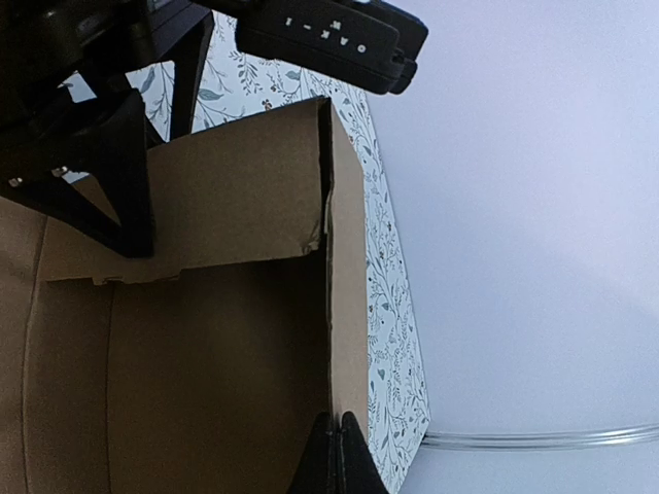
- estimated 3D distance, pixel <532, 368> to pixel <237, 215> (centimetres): 73.3
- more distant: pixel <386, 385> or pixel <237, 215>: pixel <386, 385>
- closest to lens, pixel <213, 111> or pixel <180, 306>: pixel <180, 306>
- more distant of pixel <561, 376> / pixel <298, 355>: pixel <561, 376>
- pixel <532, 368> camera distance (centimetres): 62.6
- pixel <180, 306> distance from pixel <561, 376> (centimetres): 74.3
